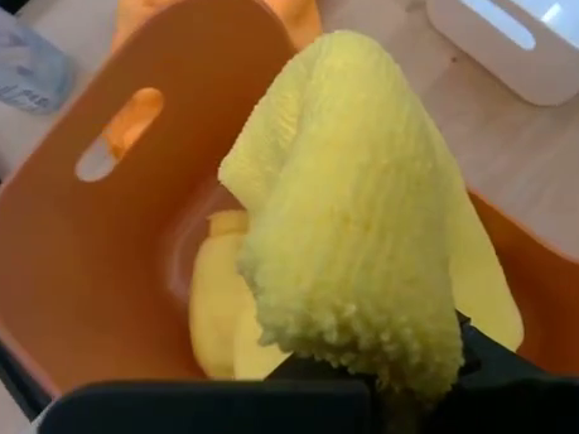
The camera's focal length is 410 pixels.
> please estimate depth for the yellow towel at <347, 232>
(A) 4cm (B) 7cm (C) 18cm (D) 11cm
B
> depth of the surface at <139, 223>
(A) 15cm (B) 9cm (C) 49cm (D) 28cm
D
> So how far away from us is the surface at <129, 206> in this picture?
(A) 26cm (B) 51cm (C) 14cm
A
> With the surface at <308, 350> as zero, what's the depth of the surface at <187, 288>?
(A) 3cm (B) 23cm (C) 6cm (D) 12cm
B
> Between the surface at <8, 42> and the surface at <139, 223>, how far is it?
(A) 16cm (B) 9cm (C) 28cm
A
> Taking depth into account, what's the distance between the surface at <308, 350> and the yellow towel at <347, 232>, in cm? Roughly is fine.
2cm
